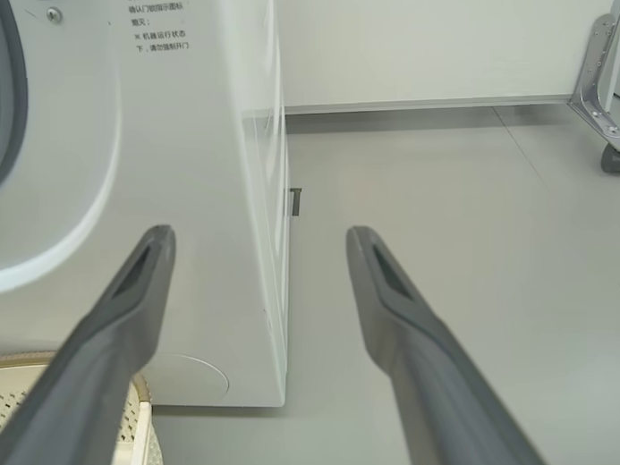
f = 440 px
the point at (105, 169)/the point at (461, 116) farther from lens:
The point at (461, 116).
spatial distance the point at (103, 207) to the point at (461, 116):
84 cm.
dist the point at (50, 121) to the point at (24, 425):
24 cm.
the point at (24, 425) depth:
5 cm.
